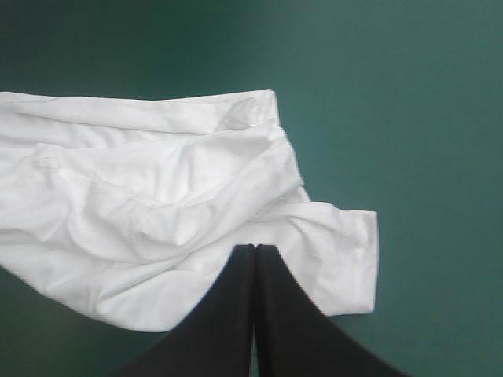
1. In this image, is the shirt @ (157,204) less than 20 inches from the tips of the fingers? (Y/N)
Y.
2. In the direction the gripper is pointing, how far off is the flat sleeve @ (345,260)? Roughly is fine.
Roughly 8 inches.
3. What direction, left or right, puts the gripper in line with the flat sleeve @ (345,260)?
Right.
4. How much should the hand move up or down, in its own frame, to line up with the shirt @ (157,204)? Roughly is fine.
4 inches down.
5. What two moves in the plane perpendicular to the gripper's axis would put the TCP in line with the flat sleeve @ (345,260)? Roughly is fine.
3 inches right, then 5 inches down.
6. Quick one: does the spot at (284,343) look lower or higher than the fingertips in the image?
Lower.
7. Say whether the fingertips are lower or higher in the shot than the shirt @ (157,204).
Lower.
